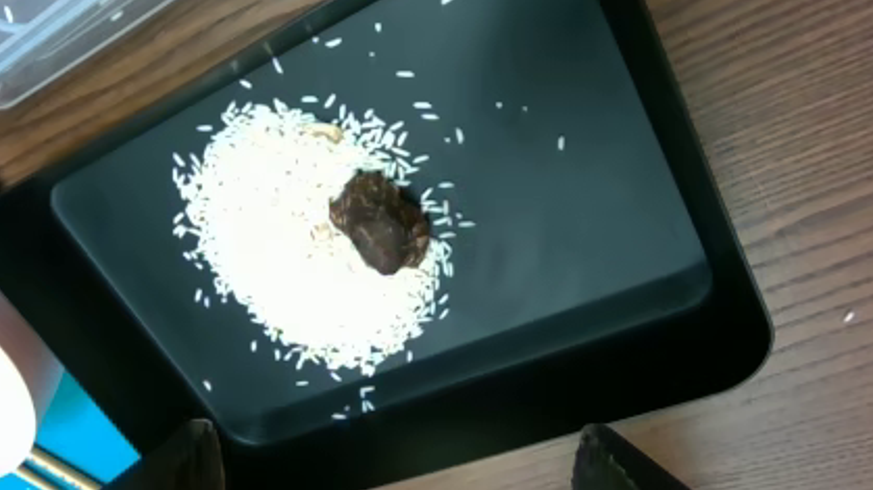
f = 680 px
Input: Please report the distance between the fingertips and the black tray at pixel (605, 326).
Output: roughly 0.212 m
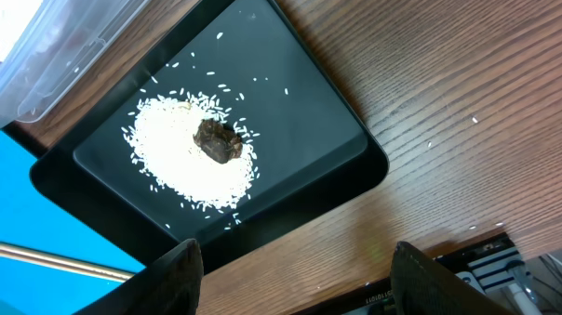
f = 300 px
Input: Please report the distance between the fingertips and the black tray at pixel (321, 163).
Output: roughly 0.196 m
